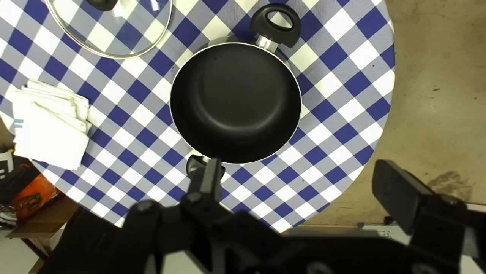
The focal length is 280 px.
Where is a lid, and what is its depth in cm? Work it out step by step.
Location: (117, 27)
Endpoints: (63, 29), (166, 29)
Apparent size = 166 - 63 = 103 px
Actual size ≈ 20.8 cm
Distance from the camera = focal length * actual size / apparent size = 280 * 20.8 / 103 = 56.5 cm
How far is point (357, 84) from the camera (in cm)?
58.5
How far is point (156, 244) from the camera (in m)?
0.093
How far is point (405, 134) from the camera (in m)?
1.475
